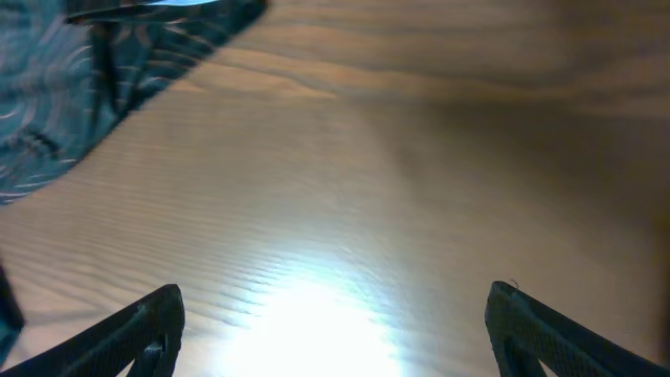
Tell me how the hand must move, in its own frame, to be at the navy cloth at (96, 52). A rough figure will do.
Left 20 cm; up 6 cm; forward 23 cm.
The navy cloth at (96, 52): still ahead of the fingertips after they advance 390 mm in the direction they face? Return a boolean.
False
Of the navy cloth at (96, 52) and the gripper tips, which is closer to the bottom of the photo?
The gripper tips.
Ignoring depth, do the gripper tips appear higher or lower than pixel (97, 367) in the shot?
Higher.
